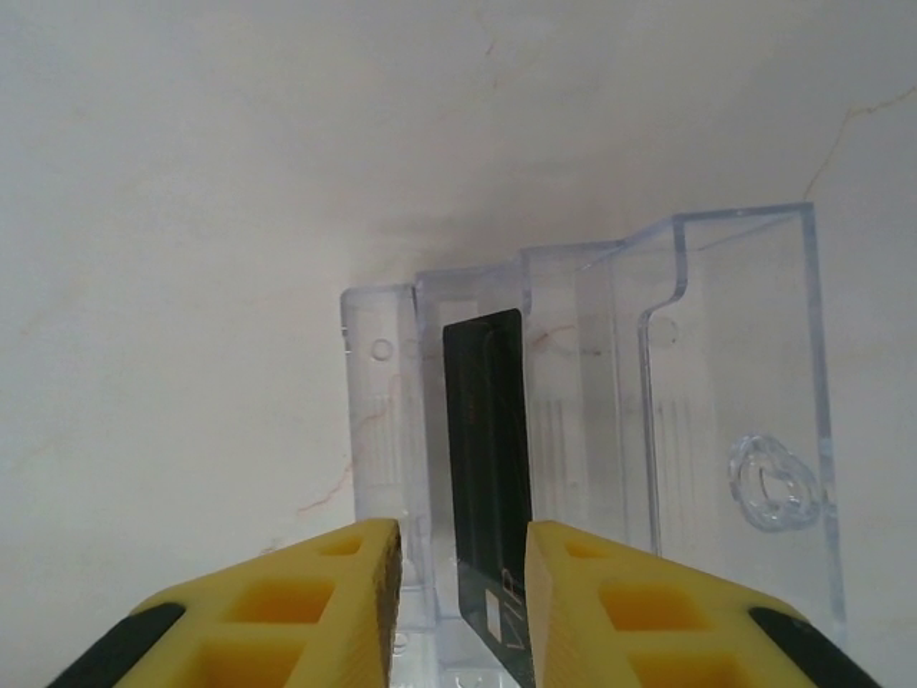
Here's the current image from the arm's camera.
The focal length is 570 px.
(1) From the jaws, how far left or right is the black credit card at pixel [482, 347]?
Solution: 0.4 cm right
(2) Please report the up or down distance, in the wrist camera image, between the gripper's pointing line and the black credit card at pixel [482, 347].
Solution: 1.0 cm up
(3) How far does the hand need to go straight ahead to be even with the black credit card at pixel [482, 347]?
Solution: 5.3 cm
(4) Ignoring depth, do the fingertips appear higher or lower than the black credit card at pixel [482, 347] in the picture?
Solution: lower
